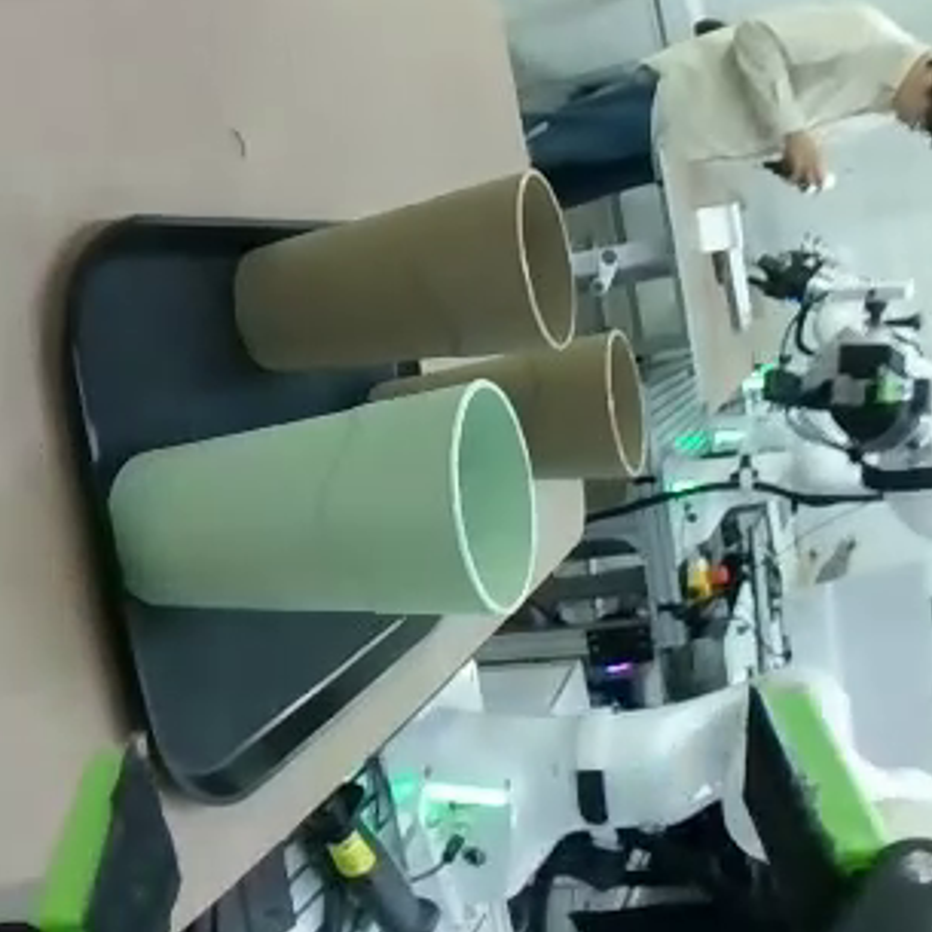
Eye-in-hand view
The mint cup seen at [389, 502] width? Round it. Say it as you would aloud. Seven centimetres
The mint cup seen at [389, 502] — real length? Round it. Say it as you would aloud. Seventeen centimetres
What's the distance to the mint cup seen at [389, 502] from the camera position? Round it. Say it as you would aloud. Thirty-seven centimetres
